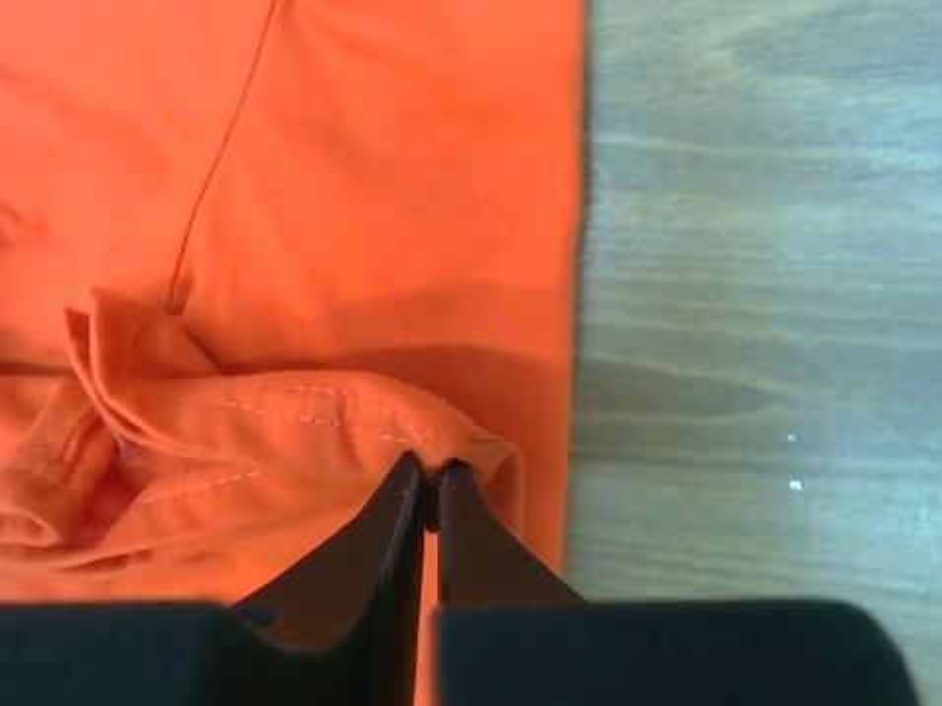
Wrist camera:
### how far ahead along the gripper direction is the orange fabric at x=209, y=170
Estimated 7.6 centimeters.

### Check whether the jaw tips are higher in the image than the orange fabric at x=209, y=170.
No.

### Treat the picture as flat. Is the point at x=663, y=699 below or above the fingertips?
The point at x=663, y=699 appears below the fingertips in the picture.

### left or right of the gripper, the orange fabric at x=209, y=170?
Pretty sure it's left.

